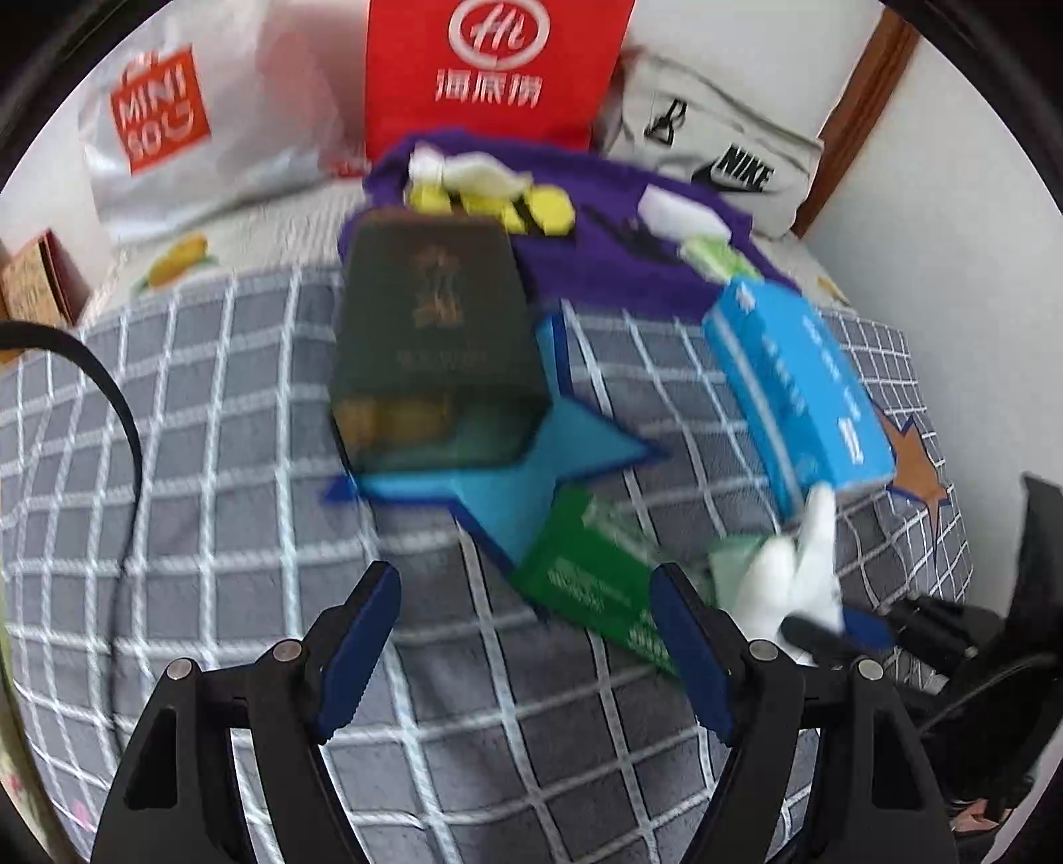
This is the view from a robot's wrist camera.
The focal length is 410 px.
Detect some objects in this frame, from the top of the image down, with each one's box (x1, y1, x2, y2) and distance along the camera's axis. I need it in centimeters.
1. purple cloth: [364, 130, 798, 322], 22.3 cm
2. white plastic packaging: [409, 142, 532, 199], 21.4 cm
3. yellow black plush toy: [407, 183, 576, 237], 24.1 cm
4. white plastic packaging: [638, 185, 731, 244], 29.8 cm
5. dark green box: [330, 211, 550, 472], 13.3 cm
6. blue box: [703, 276, 895, 522], 18.3 cm
7. green box: [510, 486, 714, 674], 16.8 cm

